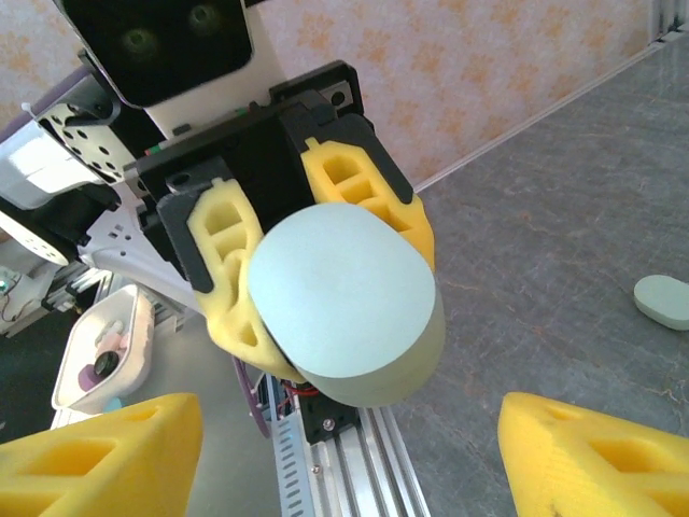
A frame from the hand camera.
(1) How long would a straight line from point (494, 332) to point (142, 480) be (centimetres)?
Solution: 46.5
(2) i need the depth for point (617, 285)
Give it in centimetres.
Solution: 45.1
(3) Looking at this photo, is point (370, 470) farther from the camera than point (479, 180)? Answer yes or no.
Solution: no
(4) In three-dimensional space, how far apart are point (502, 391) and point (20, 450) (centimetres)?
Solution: 44.1
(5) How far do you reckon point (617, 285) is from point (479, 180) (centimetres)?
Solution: 27.5
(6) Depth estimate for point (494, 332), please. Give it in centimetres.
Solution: 48.4
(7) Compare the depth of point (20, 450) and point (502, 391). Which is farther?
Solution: point (502, 391)
